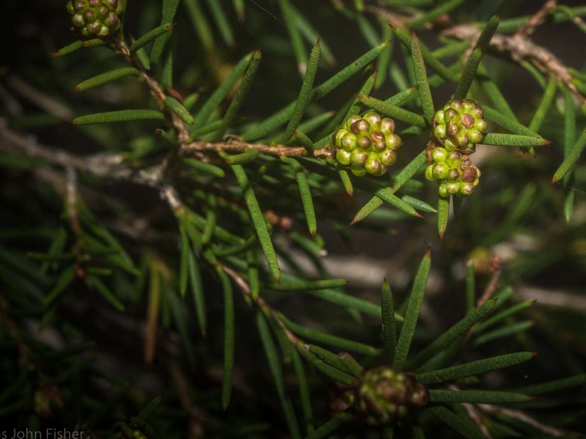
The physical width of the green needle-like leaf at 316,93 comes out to 1 millimetre.
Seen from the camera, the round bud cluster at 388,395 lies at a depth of 54 millimetres.
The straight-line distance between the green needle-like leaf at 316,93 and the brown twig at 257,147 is 9 millimetres.
